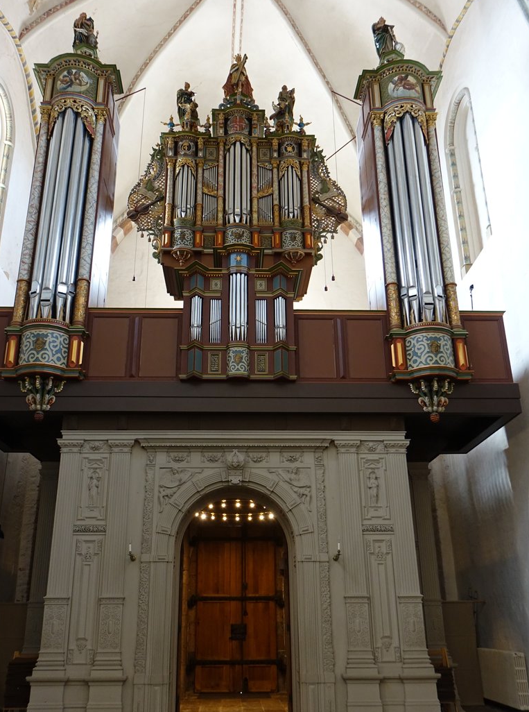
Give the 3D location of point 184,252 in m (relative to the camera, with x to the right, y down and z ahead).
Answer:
(-1.47, -1.90, 12.18)

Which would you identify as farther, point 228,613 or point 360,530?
point 228,613

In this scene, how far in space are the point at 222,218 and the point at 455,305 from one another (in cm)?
454

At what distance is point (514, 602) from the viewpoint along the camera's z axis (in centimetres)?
1136

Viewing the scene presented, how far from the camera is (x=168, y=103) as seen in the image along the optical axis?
1872 centimetres

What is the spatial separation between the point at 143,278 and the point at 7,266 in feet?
19.0

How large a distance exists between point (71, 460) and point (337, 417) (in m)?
4.18

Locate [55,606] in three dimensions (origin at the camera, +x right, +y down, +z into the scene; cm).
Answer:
(-296, 355, 918)

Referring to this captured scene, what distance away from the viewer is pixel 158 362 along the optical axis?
409 inches

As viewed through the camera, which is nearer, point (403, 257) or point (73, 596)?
point (73, 596)

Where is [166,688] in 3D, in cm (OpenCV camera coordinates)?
(-136, 463, 903)

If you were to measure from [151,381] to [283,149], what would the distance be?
19.1 ft

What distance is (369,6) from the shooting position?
15.9 metres

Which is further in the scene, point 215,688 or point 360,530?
point 215,688

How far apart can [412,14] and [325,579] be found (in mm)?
12521

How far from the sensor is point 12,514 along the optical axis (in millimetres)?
14146

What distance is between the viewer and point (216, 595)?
13.8m

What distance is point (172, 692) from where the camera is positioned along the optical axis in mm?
9344

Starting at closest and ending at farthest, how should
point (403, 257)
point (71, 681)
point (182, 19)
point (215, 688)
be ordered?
1. point (71, 681)
2. point (403, 257)
3. point (215, 688)
4. point (182, 19)

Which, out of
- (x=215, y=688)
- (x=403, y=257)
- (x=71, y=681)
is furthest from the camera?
(x=215, y=688)

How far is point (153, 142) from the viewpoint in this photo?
1910cm

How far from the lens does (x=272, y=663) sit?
43.7 ft

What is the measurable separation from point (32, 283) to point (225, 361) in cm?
335
